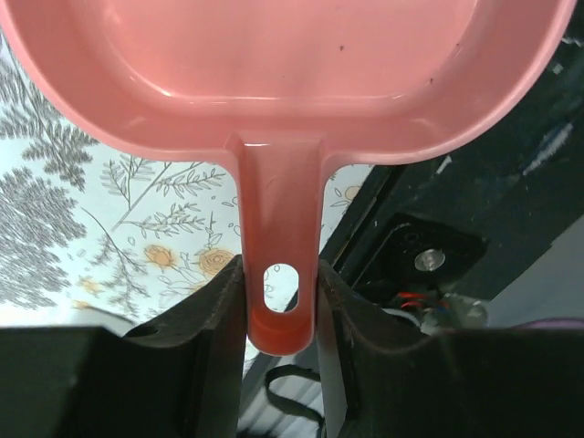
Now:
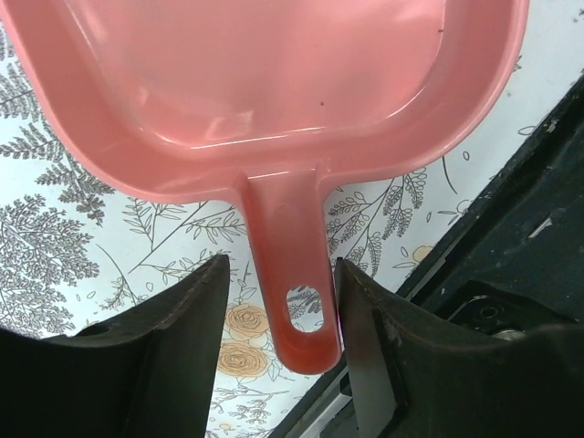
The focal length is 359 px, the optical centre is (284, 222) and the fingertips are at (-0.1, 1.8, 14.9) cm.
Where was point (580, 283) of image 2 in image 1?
[480, 208]
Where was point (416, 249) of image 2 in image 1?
[347, 189]
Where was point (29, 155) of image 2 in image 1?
[14, 136]
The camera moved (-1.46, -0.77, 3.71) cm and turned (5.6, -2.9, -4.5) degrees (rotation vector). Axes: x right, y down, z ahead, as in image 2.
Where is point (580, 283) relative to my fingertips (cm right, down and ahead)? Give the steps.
Same point in image 1: (480, 208)
Lens distortion: small
With the camera's turn undone = (480, 208) rotated by (-5.6, 2.9, 4.5) degrees = (504, 260)
Shift in x = 504 - 580 = -76 px
Pixels from centre = 504 - 284 = 220 px
Depth = (focal length * move right - pixels from centre * move ahead) / shift = (359 * (-1.46) - 220 * 3.71) / (-76) = (-524.14 - 816.2) / (-76) = -1340.34 / (-76) = 17.6 cm
Right of the camera ~ 14.7 cm
Down from the camera ~ 3.0 cm
Offset = (right, down, depth) - fingertips = (14.7, 3.0, 17.6) - (-0.1, 1.8, 14.9) = (14.8, 1.2, 2.7) cm
Is that point where the fingertips would close? no
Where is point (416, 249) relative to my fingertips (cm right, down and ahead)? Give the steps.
Same point in image 1: (347, 189)
Lens distortion: small
With the camera's turn undone = (347, 189) rotated by (-5.6, 2.9, 4.5) degrees = (367, 230)
Shift in x = 367 - 416 = -49 px
Pixels from centre = 367 - 284 = 83 px
Depth = (focal length * move right - pixels from centre * move ahead) / shift = (359 * (-1.46) - 83 * 3.71) / (-49) = (-524.14 - 307.93) / (-49) = -832.07 / (-49) = 17.0 cm
Right of the camera = (x - centre x) * depth / focal length = (416 - 284) * 17.0 / 359 = 6.3 cm
Down from the camera = (y - centre y) * depth / focal length = (249 - 222) * 17.0 / 359 = 1.3 cm
Offset = (right, down, depth) - fingertips = (6.3, 1.3, 17.0) - (-0.1, 1.8, 14.9) = (6.4, -0.5, 2.1) cm
Is that point where the fingertips would close? no
